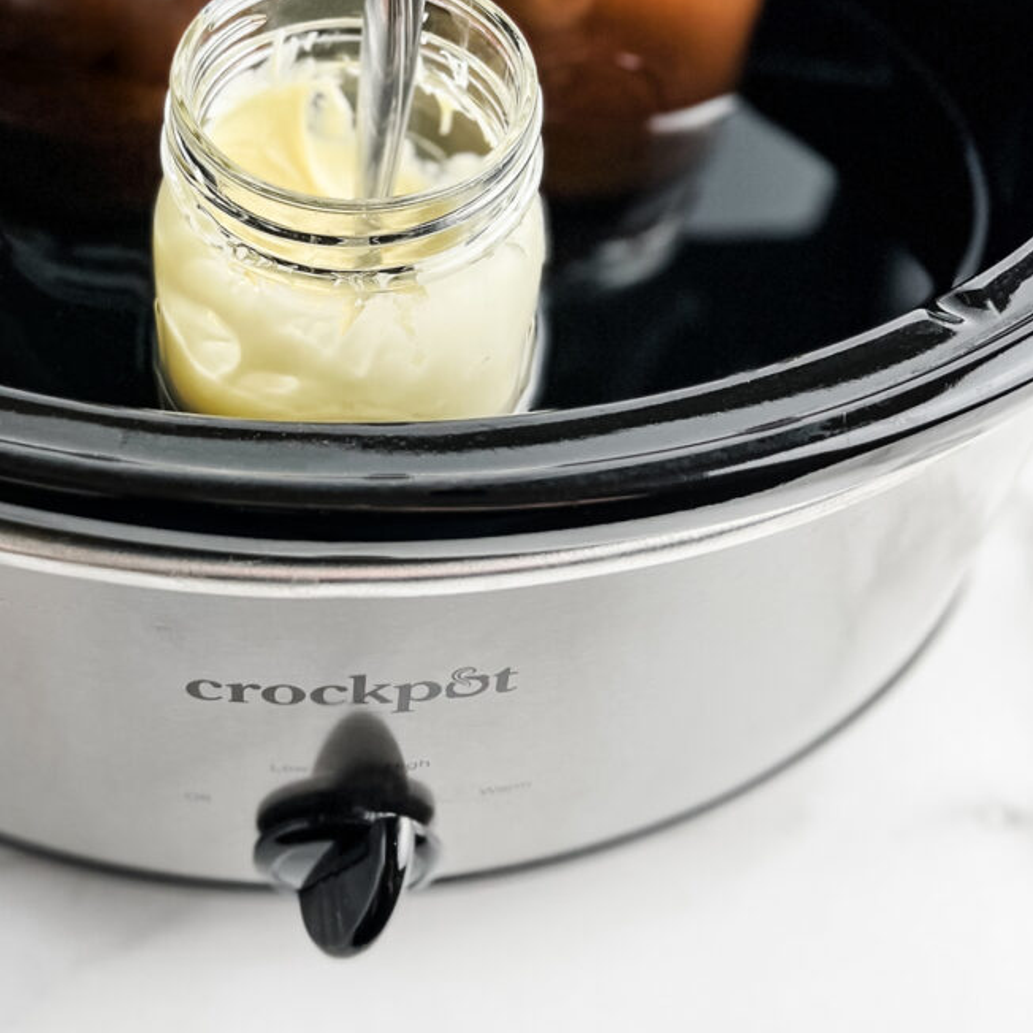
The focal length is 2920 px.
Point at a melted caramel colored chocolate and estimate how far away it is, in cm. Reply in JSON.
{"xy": [610, 0], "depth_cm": 68.6}
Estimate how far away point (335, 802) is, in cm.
61.7
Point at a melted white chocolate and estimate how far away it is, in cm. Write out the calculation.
Location: (339, 316)
Endpoints: (156, 228), (531, 346)
Apparent size = √((531 - 156)² + (346 - 228)²) = 393 px
True size ≈ 7.9 cm
Distance = focal length · true size / apparent size = 2920 · 7.9 / 393 = 58.7 cm
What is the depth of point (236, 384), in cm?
58.9
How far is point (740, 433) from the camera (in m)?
0.546
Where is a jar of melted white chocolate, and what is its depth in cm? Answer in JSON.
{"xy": [330, 249], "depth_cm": 56.5}
